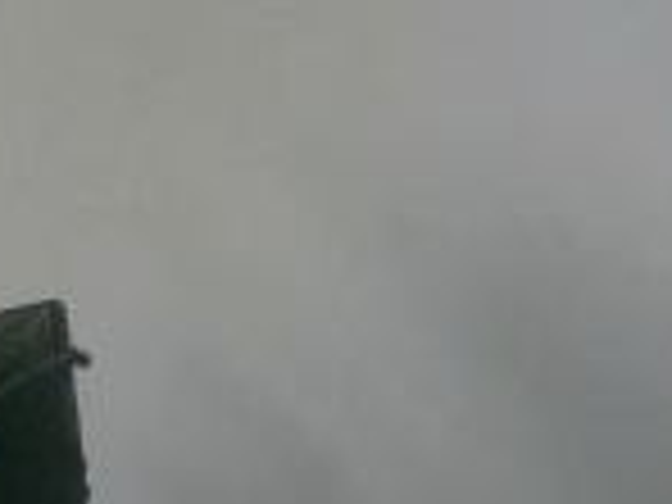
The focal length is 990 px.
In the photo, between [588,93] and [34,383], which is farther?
[588,93]

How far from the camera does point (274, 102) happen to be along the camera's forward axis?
0.187 metres

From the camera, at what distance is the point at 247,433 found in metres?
0.149

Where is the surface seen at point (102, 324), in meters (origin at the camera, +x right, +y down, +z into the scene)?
(-0.037, 0.012, 0.164)

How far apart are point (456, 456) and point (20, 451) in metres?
0.075

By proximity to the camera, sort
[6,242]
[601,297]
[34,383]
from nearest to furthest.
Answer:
[34,383], [601,297], [6,242]

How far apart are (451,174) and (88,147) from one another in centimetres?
6.7

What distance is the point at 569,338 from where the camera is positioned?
0.150 metres

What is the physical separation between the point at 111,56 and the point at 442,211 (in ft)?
0.249

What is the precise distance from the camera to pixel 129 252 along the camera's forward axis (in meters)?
0.172

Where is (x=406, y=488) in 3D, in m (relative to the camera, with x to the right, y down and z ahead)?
(0.010, 0.034, 0.140)

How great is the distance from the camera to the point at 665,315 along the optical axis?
0.490 ft

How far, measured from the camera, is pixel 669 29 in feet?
0.602

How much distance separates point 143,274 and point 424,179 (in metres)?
0.050

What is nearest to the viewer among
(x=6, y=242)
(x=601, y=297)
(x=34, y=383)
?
(x=34, y=383)

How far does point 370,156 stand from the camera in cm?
17.6

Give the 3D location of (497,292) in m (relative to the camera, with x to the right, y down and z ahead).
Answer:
(0.026, 0.007, 0.156)

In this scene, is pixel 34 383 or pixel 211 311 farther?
pixel 211 311

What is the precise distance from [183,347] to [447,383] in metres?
0.042

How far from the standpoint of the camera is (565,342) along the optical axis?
14.9 centimetres

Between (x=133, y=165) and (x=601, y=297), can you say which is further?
(x=133, y=165)

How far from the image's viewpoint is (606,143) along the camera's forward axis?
0.559 ft

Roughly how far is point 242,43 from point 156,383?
7.4 cm
